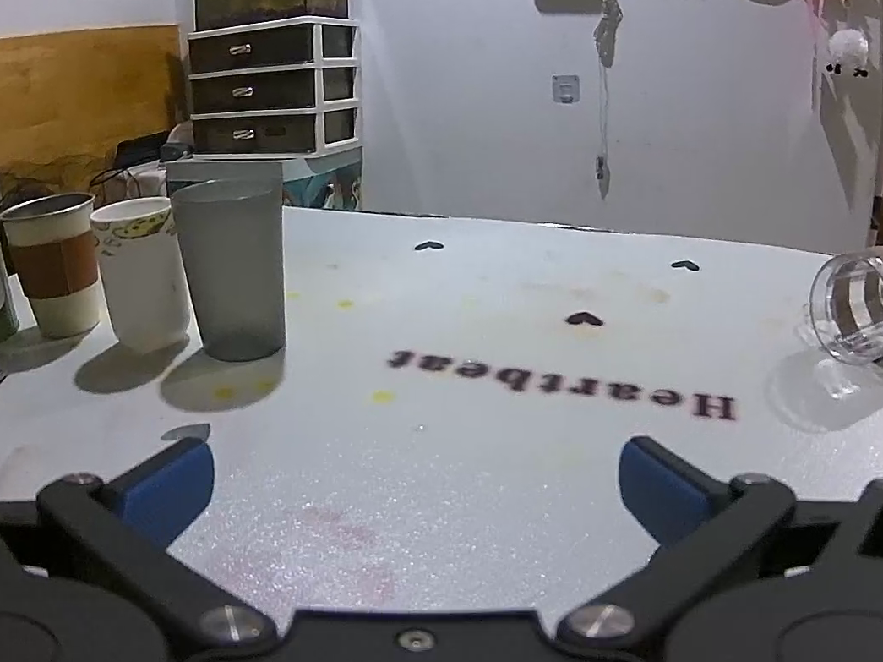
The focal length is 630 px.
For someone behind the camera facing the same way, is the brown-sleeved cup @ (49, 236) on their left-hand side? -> Yes.
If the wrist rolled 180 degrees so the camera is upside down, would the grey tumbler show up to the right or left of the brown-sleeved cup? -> Left.
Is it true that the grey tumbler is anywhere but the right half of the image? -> Yes.
